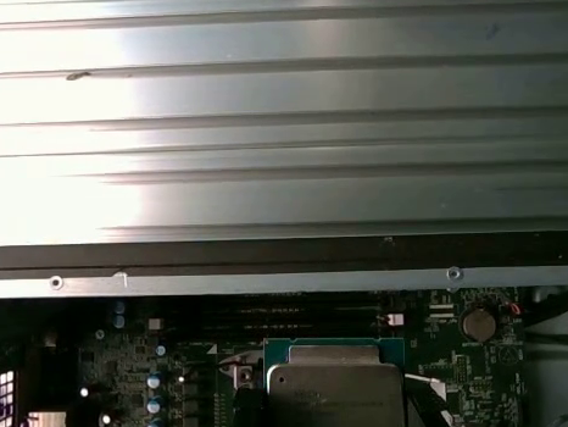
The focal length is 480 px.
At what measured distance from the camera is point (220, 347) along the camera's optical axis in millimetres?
312

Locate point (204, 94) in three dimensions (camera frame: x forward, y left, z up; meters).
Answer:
(0.359, 0.059, 0.089)

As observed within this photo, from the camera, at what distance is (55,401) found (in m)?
0.301

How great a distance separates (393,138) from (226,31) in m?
0.149

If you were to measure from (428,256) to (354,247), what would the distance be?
25mm

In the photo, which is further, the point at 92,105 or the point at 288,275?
the point at 92,105

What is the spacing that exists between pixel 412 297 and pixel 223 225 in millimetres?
142

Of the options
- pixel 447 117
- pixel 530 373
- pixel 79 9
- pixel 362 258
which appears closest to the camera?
pixel 362 258

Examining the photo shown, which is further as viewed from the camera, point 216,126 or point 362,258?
point 216,126

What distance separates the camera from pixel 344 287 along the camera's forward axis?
0.166 m

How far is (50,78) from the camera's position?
36.9 cm

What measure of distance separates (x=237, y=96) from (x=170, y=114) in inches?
2.03

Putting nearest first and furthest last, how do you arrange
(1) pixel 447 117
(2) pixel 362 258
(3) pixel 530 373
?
(2) pixel 362 258
(3) pixel 530 373
(1) pixel 447 117

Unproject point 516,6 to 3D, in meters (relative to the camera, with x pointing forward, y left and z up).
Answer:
(0.350, -0.174, 0.155)

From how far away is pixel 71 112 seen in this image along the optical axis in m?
0.366

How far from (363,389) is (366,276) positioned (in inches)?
1.48

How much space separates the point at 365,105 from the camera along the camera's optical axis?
351 millimetres

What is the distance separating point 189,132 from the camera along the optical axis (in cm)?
35.8

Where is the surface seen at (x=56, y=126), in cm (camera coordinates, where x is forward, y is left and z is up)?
(36.6, 17.1, 6.6)

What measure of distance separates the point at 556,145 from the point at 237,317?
25.7 cm

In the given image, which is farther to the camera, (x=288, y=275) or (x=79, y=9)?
(x=79, y=9)

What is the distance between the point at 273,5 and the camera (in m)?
0.362

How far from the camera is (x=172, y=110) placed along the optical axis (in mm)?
360
